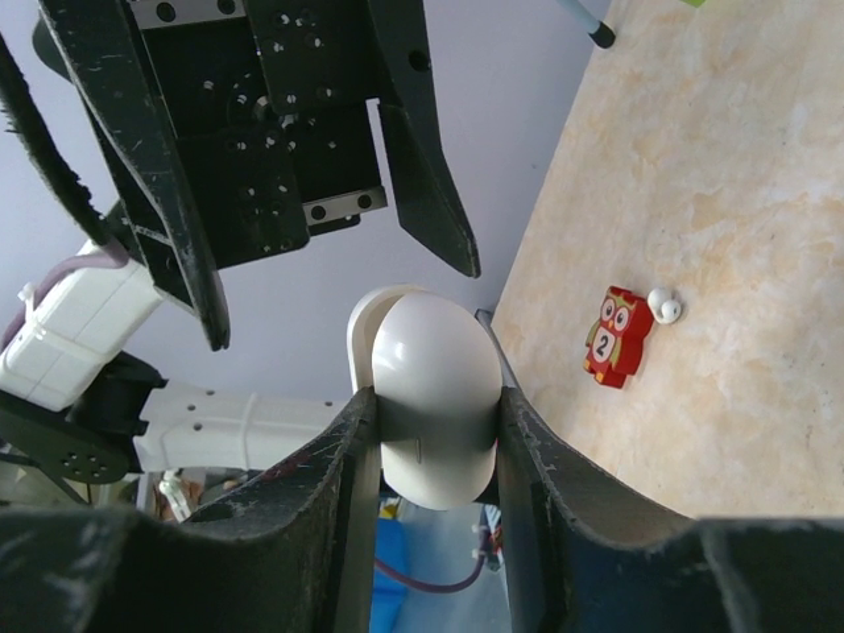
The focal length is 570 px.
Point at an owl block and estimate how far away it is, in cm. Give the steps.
Pixel: (620, 330)
Edges: (602, 385), (632, 293)
Span in the image = sqrt((632 - 602)^2 + (385 - 293)^2) = 97 px
Physical span ≈ 7.1 cm
Depth = focal length * physical span / span in the image = 570 * 7.1 / 97 = 41.7 cm
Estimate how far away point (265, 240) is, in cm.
22.2
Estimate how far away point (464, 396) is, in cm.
12.5
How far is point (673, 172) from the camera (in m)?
0.433
